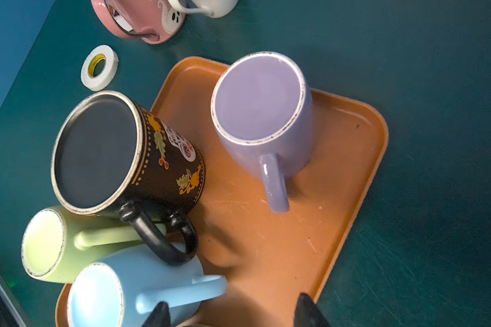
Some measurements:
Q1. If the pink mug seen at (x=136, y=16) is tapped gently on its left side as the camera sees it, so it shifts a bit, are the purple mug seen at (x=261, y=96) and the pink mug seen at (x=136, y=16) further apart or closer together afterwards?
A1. Closer together.

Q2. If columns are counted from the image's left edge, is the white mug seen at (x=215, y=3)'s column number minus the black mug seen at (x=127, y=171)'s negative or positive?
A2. Positive.

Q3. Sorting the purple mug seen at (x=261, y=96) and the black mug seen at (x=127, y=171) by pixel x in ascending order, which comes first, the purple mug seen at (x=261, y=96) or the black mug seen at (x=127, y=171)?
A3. The black mug.

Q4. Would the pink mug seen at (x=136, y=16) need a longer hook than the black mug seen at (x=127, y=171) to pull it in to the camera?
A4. Yes.

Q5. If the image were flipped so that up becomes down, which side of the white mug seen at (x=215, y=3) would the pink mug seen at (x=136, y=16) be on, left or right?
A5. Left.

